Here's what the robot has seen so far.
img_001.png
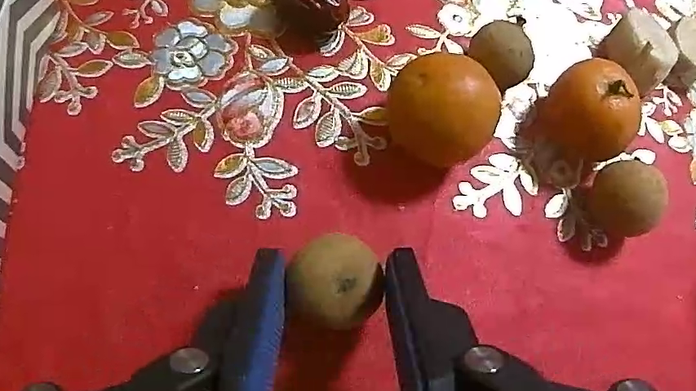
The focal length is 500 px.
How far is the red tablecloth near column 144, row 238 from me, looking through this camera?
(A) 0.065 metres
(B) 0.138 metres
B
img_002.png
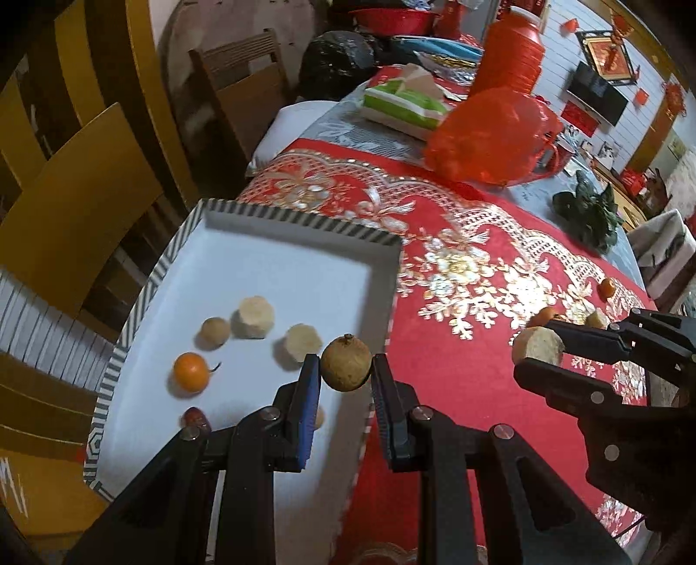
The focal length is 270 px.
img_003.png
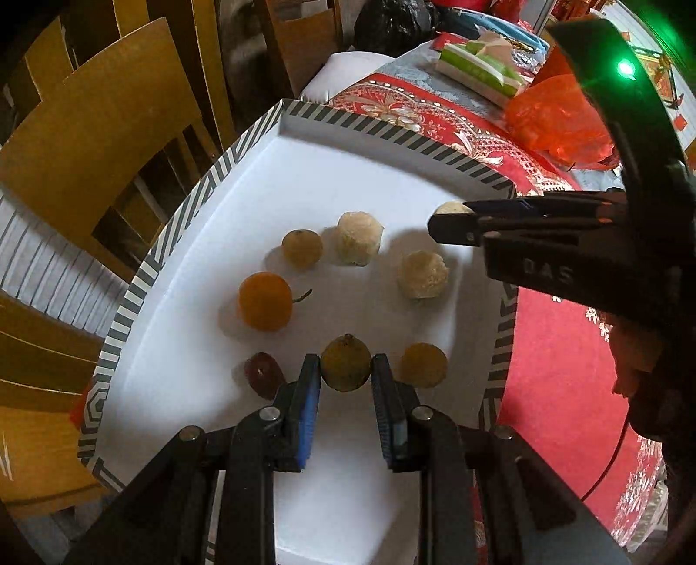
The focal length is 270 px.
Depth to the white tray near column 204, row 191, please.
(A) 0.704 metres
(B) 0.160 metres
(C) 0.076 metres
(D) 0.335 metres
B
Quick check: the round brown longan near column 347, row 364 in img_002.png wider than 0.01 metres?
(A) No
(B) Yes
B
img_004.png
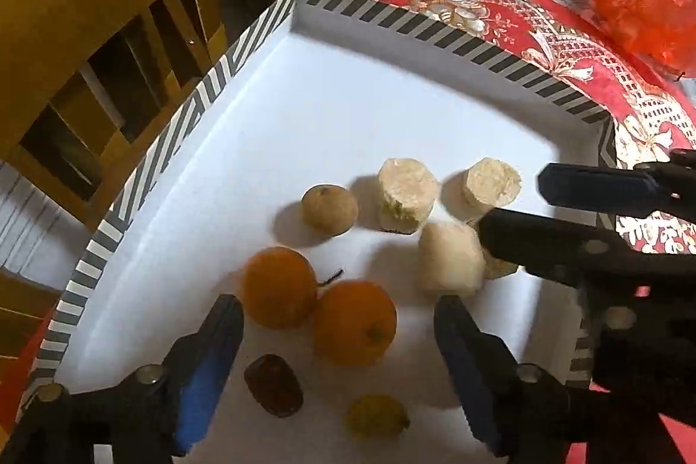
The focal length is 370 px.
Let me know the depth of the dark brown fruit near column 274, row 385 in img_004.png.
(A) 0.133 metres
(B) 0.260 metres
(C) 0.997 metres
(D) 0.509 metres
A
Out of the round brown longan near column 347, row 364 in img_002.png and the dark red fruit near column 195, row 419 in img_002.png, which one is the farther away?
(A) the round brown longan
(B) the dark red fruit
B
